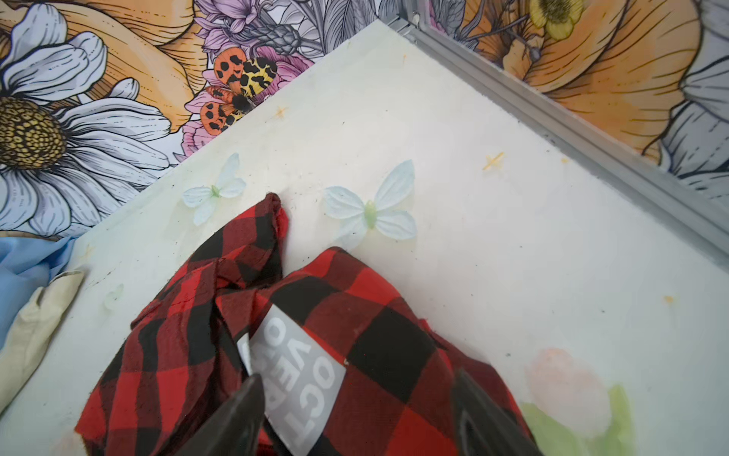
Q: Determine how far the end effector tips are from the small red-and-black checked cloth at (175,371).
Options: 28.8 cm | 6.5 cm | 10.7 cm | 17.5 cm
A: 17.5 cm
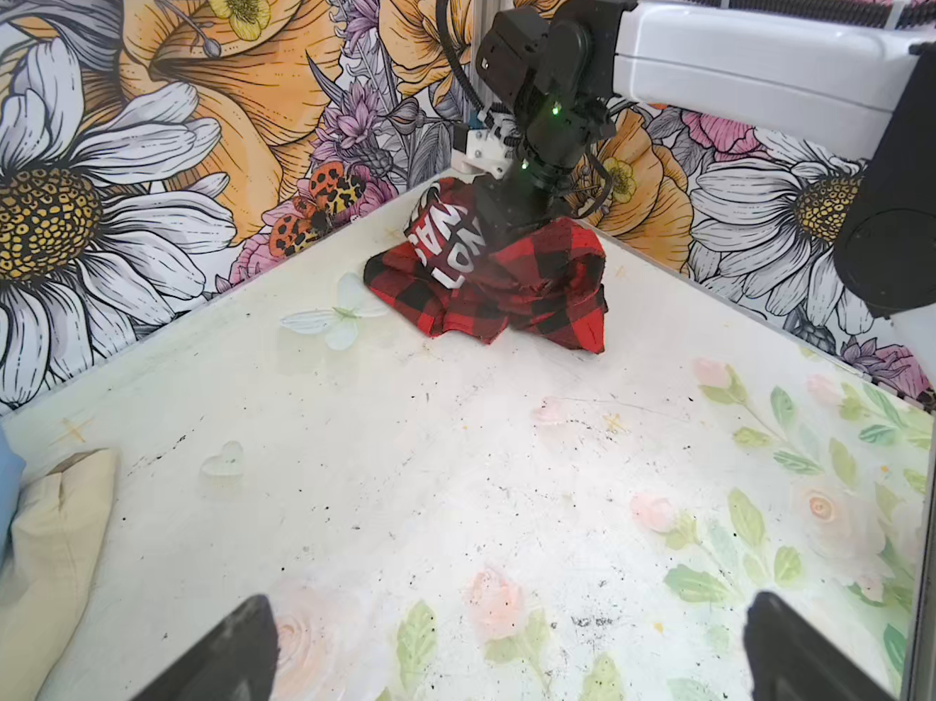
Q: Determine how far the end effector tips are from the cloth at (453,287).
Options: 27.8 cm | 44.2 cm | 70.2 cm
A: 44.2 cm
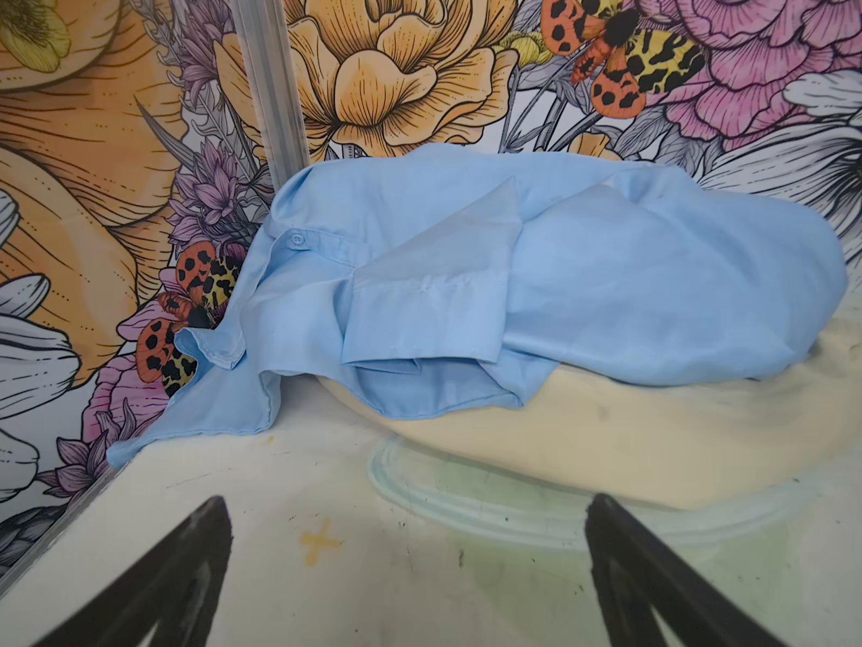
Q: Determine how far the end effector tips are from the light blue garment at (442,270).
Options: 59.1 cm | 30.8 cm | 16.1 cm | 113.3 cm
A: 16.1 cm
